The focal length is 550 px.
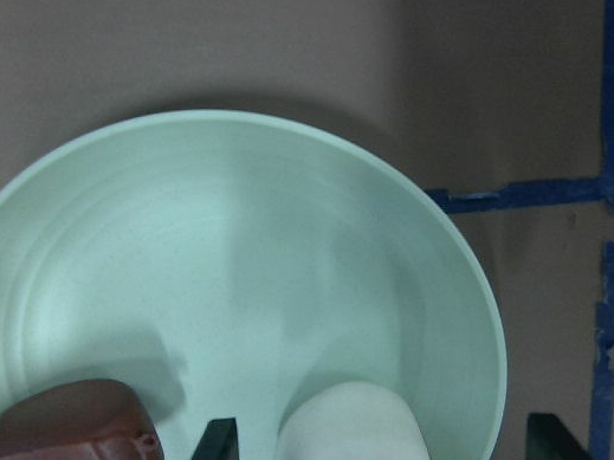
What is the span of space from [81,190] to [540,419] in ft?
0.518

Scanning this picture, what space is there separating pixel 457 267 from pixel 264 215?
0.232 feet

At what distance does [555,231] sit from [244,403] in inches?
5.49

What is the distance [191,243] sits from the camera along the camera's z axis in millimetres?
203

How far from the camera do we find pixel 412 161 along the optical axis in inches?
7.82

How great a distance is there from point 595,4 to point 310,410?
17.6 centimetres

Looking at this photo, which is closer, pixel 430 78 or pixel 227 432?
pixel 227 432

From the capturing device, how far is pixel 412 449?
187 millimetres

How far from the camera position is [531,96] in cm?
19.2

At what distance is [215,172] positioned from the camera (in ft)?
0.634

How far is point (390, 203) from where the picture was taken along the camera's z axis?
0.607 feet

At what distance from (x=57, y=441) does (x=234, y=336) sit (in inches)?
2.67

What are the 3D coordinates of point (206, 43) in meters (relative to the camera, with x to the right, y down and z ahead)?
(-0.034, -0.063, 0.189)

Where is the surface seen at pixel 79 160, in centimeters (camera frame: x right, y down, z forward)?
(-7.1, -2.2, 17.7)

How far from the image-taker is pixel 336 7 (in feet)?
0.610

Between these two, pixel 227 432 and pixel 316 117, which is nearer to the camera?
pixel 227 432

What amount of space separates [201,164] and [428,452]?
0.465ft

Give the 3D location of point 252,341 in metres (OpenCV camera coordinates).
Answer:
(-0.021, 0.043, 0.214)

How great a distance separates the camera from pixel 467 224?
20.4 cm

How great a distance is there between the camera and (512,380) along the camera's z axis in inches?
8.72

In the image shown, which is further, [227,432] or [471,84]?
[471,84]
